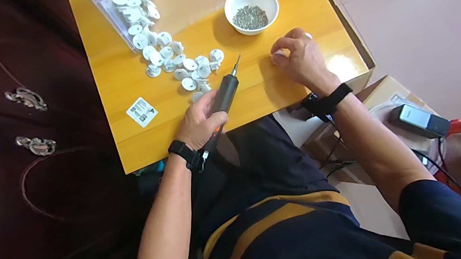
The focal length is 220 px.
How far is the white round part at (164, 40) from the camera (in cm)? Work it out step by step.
Opposite edges: (164, 31), (164, 46)
Actual span ≈ 3.7 cm
Span in pixels = 46 − 31 = 15 px
Depth = focal length × actual span / span in pixels = 220 × 3.7 / 15 = 54.3 cm
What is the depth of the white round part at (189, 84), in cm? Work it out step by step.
Opposite edges: (181, 84), (196, 84)
Actual span ≈ 3.5 cm
Span in pixels = 196 − 181 = 15 px
Depth = focal length × actual span / span in pixels = 220 × 3.5 / 15 = 51.3 cm
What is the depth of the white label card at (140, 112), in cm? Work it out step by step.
Opposite edges: (132, 104), (151, 120)
Actual span ≈ 6.0 cm
Span in pixels = √((151 − 132)² + (120 − 104)²) = 25 px
Depth = focal length × actual span / span in pixels = 220 × 6.0 / 25 = 52.8 cm
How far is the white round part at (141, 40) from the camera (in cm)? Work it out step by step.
Opposite edges: (140, 33), (140, 49)
Actual span ≈ 4.0 cm
Span in pixels = 49 − 33 = 16 px
Depth = focal length × actual span / span in pixels = 220 × 4.0 / 16 = 55.0 cm
